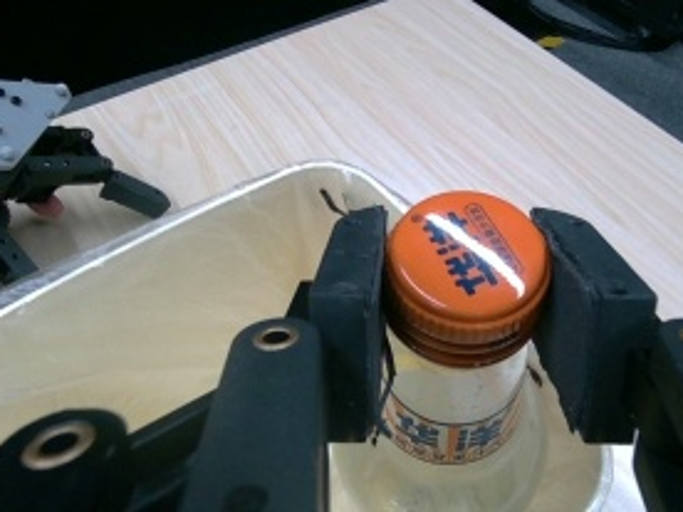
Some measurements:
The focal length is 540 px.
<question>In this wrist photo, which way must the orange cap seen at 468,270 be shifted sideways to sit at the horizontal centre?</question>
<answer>left</answer>
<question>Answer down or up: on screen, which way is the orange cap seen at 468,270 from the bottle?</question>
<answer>up</answer>
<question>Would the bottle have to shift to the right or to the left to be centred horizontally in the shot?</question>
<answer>left</answer>
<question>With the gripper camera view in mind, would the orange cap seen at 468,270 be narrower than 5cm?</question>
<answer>yep</answer>
